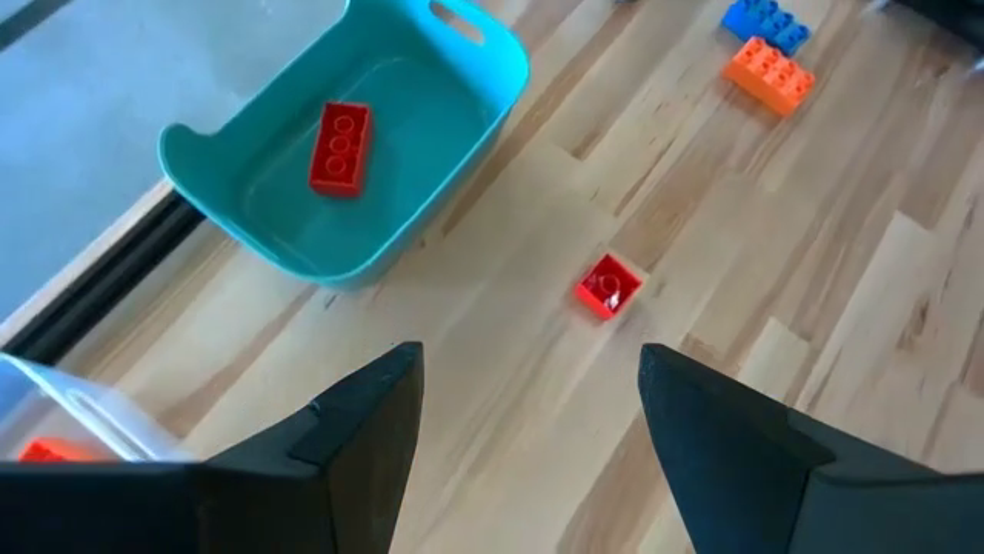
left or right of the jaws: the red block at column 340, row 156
The answer is left.
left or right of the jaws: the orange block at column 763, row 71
The answer is right.
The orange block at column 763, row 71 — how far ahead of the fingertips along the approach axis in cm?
Still 32.8 cm.
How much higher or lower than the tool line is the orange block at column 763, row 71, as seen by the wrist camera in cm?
I'd say 7.8 cm up.
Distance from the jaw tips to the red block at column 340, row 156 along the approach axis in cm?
About 25.5 cm along the axis.
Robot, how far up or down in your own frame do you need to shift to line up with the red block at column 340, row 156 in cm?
That's 2.0 cm up, gripper frame.
